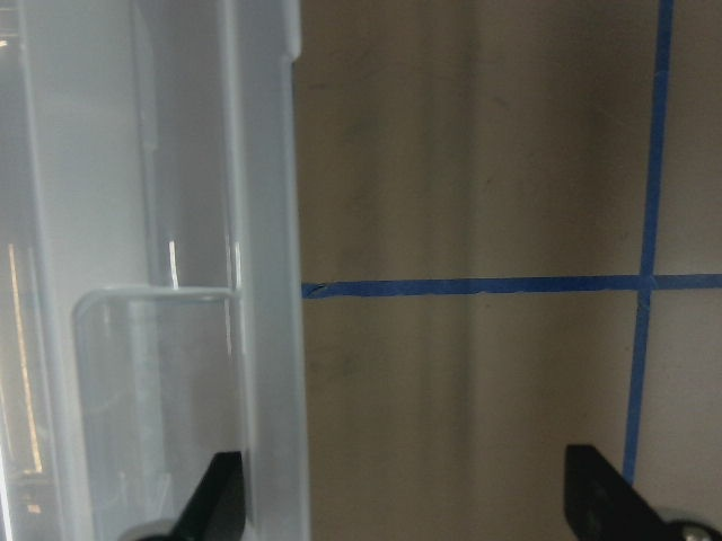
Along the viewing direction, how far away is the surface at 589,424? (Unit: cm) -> Somewhere near 36.0 centimetres.
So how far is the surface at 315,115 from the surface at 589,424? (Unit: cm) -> Just about 27.4 centimetres.
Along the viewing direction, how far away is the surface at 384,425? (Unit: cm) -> It's about 33.6 centimetres away.
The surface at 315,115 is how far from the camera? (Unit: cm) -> 30.2 centimetres, roughly.
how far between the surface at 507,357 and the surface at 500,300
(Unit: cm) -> Around 3.9 centimetres, point to point.
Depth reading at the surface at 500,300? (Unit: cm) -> I'd say 33.7 centimetres.
